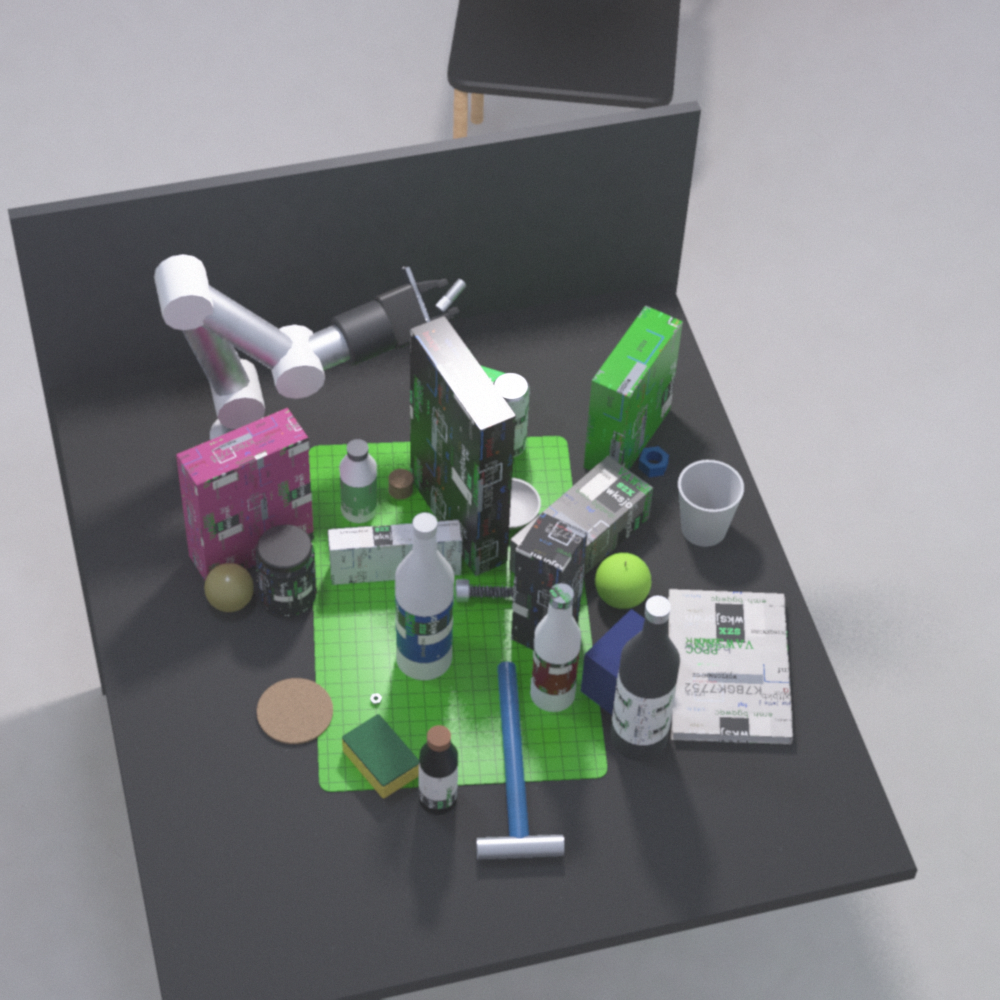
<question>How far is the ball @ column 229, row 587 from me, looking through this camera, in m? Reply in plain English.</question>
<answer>Maybe 3.07 m.</answer>
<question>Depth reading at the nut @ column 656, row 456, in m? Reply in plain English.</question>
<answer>Roughly 3.30 m from the viewpoint.</answer>
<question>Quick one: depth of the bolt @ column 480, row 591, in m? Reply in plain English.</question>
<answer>Roughly 3.13 m.</answer>
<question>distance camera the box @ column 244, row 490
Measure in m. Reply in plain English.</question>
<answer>I'd estimate 3.03 m.</answer>
